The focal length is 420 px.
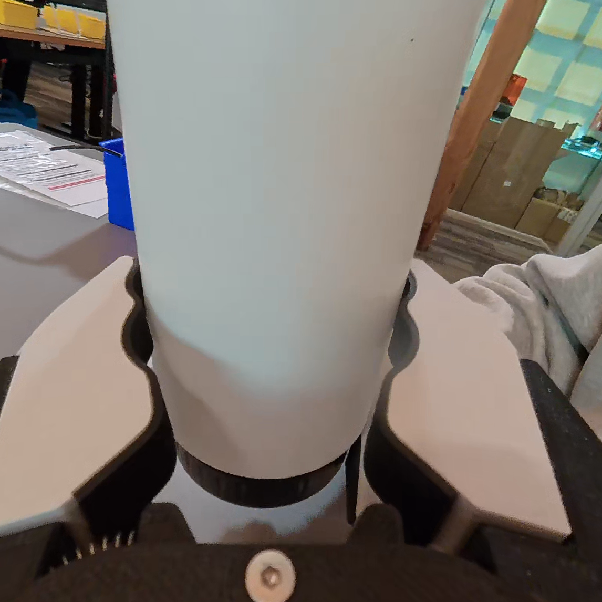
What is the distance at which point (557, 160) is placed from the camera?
4492mm

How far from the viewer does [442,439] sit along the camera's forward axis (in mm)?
73

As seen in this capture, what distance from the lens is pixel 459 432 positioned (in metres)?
0.07

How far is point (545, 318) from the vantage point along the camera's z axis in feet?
1.30

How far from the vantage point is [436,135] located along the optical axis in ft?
0.27

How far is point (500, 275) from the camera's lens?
1.376 ft

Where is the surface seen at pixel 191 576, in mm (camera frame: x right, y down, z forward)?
(-13, 32, 50)

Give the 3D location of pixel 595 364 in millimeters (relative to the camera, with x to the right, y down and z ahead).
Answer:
(229, 49, 348)

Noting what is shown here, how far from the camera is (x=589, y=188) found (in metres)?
4.29

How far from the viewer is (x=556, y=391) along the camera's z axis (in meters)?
0.08

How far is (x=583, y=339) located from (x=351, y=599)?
1.305 ft

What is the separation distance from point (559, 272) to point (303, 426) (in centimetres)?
36.1

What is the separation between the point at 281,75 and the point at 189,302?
5.1 cm

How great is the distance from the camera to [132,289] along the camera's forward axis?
11.0cm

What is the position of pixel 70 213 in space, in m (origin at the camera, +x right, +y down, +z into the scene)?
(-0.304, -0.116, 0.534)
